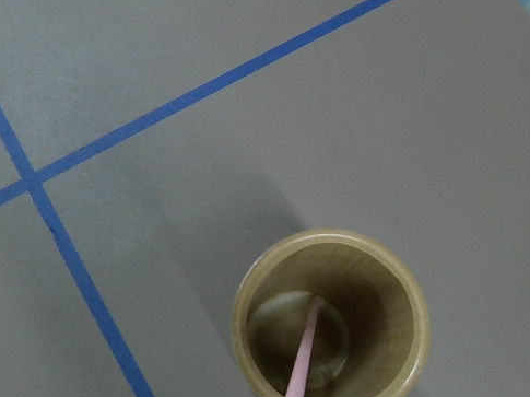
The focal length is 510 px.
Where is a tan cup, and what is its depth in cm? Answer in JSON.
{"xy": [270, 307], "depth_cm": 32.0}
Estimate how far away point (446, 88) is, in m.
0.380
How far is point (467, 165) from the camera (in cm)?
36.5
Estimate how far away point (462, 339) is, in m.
0.332
